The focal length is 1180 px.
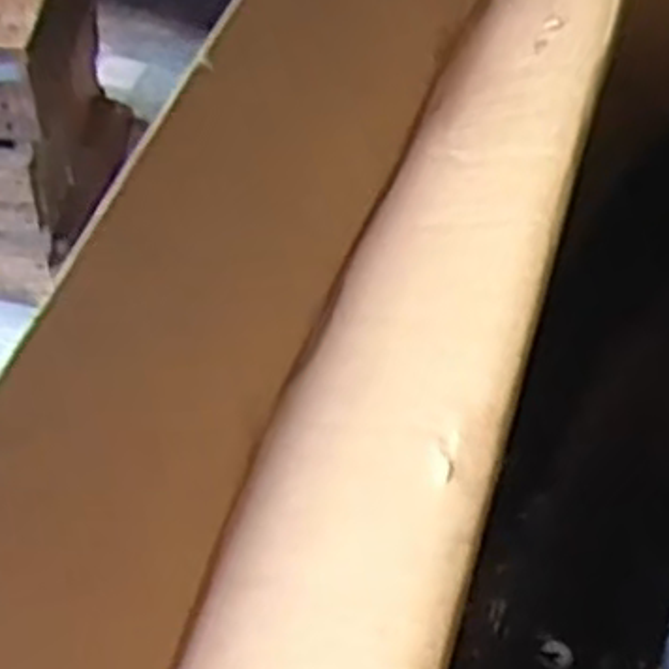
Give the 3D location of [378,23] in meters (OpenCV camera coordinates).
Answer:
(0.025, -0.177, 0.696)

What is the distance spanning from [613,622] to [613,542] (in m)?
0.058

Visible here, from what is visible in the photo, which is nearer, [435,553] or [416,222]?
[435,553]

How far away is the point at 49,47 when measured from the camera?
122.3cm

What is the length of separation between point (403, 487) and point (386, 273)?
12.7 cm

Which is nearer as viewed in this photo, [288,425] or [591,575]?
[288,425]

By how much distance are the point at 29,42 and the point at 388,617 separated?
2.752 ft

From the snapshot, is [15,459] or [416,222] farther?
[416,222]

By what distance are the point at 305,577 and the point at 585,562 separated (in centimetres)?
39.5

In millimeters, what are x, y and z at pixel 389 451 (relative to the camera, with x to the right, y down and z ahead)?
(23, 48, 484)

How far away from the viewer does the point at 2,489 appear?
410mm

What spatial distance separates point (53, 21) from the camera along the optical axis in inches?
47.97

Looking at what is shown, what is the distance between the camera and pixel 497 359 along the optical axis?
509mm

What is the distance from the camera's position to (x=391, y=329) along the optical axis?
1.747ft

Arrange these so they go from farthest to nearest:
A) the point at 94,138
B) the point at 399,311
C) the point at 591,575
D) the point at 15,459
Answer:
1. the point at 94,138
2. the point at 591,575
3. the point at 399,311
4. the point at 15,459

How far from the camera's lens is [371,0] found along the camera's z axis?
688 millimetres

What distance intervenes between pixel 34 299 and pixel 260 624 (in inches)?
40.98

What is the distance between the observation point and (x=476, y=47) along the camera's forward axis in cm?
68.3

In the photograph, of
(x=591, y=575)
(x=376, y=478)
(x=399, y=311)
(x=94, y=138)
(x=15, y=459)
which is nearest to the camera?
(x=15, y=459)

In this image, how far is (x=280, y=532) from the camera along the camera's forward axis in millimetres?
467

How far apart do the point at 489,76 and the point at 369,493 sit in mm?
276

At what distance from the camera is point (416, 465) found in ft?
1.569

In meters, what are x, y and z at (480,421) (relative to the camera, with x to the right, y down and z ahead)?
(0.059, 0.036, 0.487)
